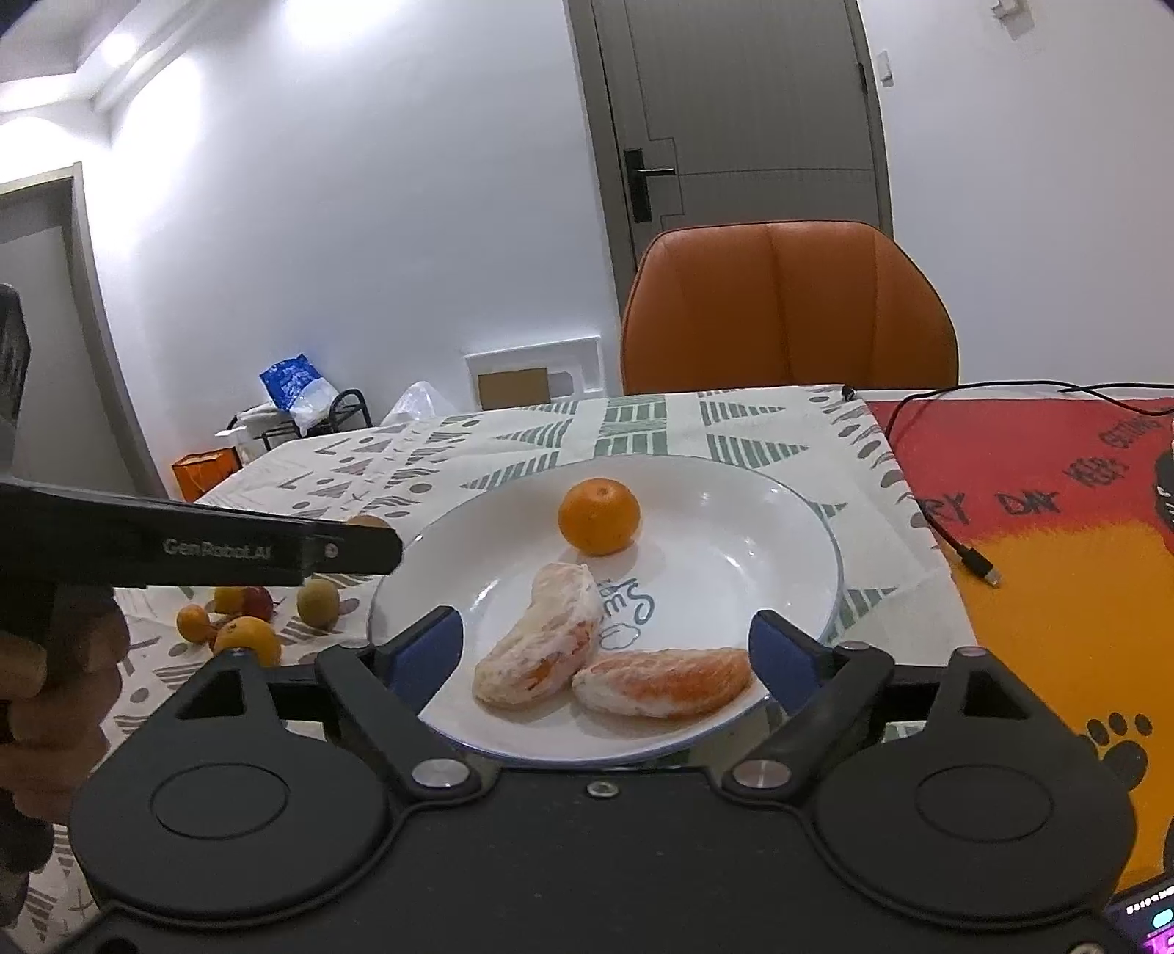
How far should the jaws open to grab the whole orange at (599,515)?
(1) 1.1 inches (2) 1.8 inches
2
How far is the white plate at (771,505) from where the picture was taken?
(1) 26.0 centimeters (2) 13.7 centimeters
1
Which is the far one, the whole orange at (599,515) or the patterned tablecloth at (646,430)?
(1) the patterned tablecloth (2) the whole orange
1
